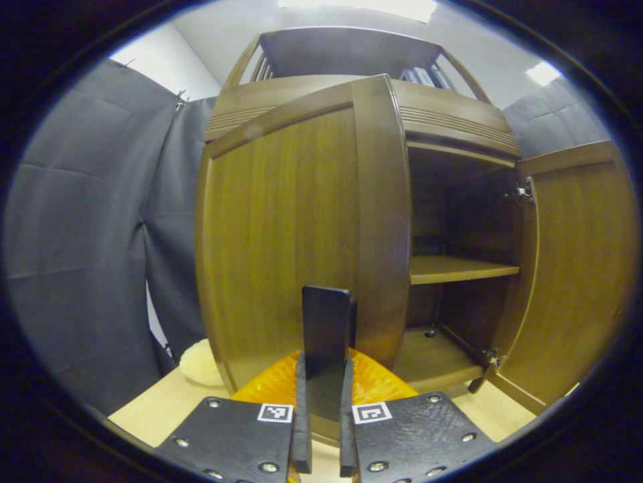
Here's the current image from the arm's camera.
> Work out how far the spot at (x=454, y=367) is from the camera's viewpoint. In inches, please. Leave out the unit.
14.4
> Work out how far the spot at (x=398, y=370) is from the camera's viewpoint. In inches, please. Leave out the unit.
15.8
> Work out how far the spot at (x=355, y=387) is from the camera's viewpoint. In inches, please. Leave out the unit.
3.4
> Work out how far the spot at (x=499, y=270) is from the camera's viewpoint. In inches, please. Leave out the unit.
11.4
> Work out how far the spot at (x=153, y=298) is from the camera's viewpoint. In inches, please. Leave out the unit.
31.1
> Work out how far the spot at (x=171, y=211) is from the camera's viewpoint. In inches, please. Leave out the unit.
32.2
